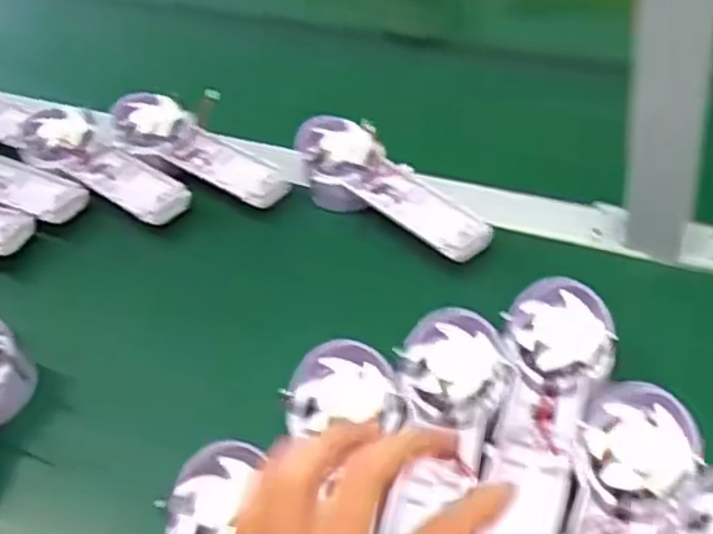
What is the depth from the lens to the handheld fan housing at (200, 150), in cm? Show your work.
Edges: (114, 103), (290, 191)
Actual size across the line of sight ≈ 16.4 cm
Size in the image = √((290 - 114)² + (191 - 103)²) = 197 px
Focal length ≈ 790 px
Distance from the camera = focal length × actual size / size in the image = 790 × 16.4 / 197 = 65.8 cm
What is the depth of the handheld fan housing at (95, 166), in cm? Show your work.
Edges: (23, 121), (189, 207)
Actual size across the line of sight ≈ 15.7 cm
Size in the image = √((189 - 23)² + (207 - 121)²) = 187 px
Distance from the camera = focal length × actual size / size in the image = 790 × 15.7 / 187 = 66.3 cm
